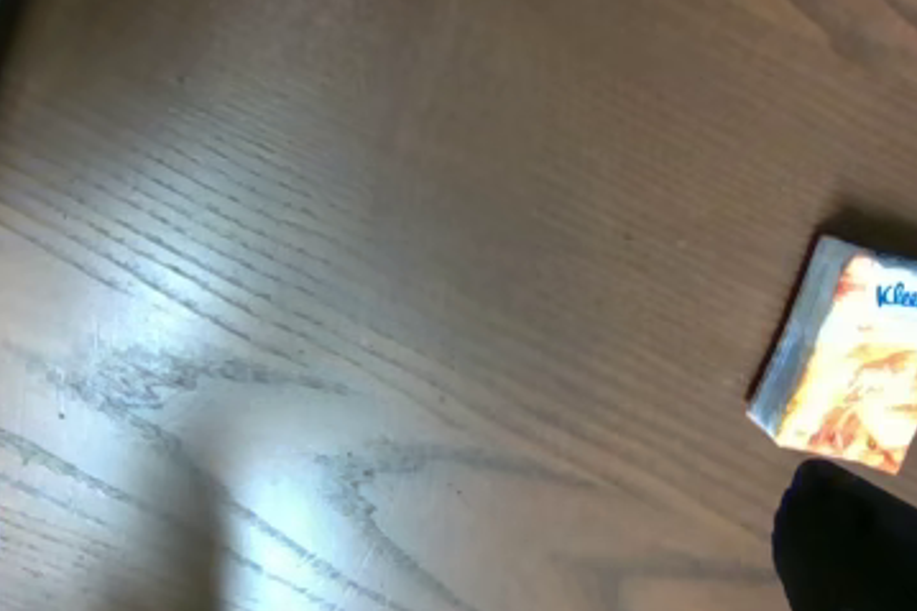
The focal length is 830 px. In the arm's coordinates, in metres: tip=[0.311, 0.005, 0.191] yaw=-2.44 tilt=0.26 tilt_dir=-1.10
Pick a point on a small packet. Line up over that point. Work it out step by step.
Small packet: at (879, 313)
Spot straight below the gripper: (340, 192)
Error right in the picture ≈ 0.183 m
Error up in the picture ≈ -0.036 m
Picture right, in the arm's axes = (cos(yaw), sin(yaw)) = (cos(-2.44), sin(-2.44)) = (-0.764, -0.645)
Picture up, in the arm's axes = (-sin(yaw), cos(yaw)) = (0.645, -0.764)
Move = error right × picture right + error up × picture up = 0.183 × (-0.764, -0.645) + (-0.036) × (0.645, -0.764) = (-0.163, -0.091) m
Target = tip + move = (0.311, 0.005) + (-0.163, -0.091) = (0.148, -0.086) m
Distance to move = √((-0.163)² + (-0.091)²) = 0.187 m
Lined up to begin with (within 0.02 m)? 0.187 ≥ 0.02, so no
